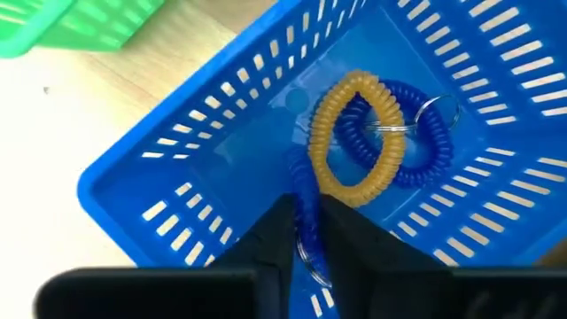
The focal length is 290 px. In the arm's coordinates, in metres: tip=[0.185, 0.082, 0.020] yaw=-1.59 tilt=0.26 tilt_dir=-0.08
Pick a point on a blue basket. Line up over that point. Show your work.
Blue basket: at (180, 187)
Going straight down, the gripper lands at: (309, 207)
Gap right in the picture ~ -0.055 m
Gap up in the picture ~ 0.004 m
Picture right, in the arm's axes = (cos(yaw), sin(yaw)) = (cos(-1.59), sin(-1.59)) = (-0.019, -1.000)
Picture up, in the arm's axes = (-sin(yaw), cos(yaw)) = (1.000, -0.019)
Move = gap right * picture right + gap up * picture up = -0.055 * (-0.019, -1.000) + 0.004 * (1.000, -0.019) = (0.005, 0.055) m
New position = tip + move = (0.185, 0.082) + (0.005, 0.055) = (0.190, 0.137) m
Length of the move = sqrt(0.005**2 + 0.055**2) = 0.055 m
Already lined up (within 0.02 m)? 0.055 >= 0.02, so no
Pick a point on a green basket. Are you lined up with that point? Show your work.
Green basket: at (83, 25)
Going straight down, the gripper lands at: (309, 207)
Gap right in the picture ~ -0.078 m
Gap up in the picture ~ 0.064 m
Picture right, in the arm's axes = (cos(yaw), sin(yaw)) = (cos(-1.59), sin(-1.59)) = (-0.019, -1.000)
Picture up, in the arm's axes = (-sin(yaw), cos(yaw)) = (1.000, -0.019)
Move = gap right * picture right + gap up * picture up = -0.078 * (-0.019, -1.000) + 0.064 * (1.000, -0.019) = (0.065, 0.077) m
New position = tip + move = (0.185, 0.082) + (0.065, 0.077) = (0.250, 0.159) m
Length of the move = sqrt(0.065**2 + 0.077**2) = 0.101 m
Lined up (within 0.02 m)? 0.101 >= 0.02, so no
